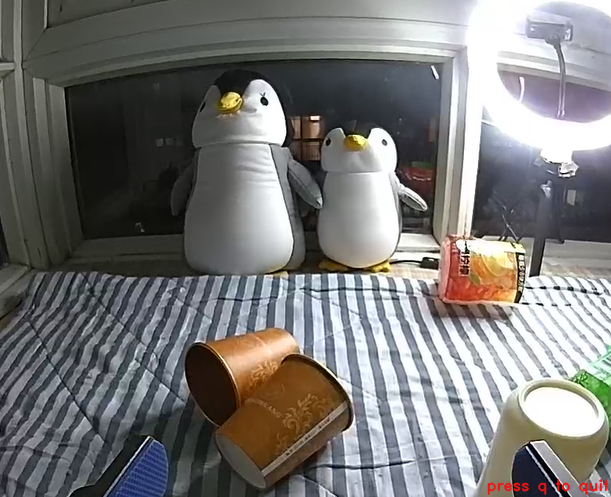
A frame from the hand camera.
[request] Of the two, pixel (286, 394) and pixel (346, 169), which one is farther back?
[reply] pixel (346, 169)
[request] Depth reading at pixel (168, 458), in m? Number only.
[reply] 0.320
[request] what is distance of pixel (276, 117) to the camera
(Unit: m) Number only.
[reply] 0.603
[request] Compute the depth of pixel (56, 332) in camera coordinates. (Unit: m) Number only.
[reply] 0.501
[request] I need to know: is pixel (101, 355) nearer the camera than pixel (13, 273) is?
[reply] Yes.
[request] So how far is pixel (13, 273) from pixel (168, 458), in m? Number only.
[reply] 0.556
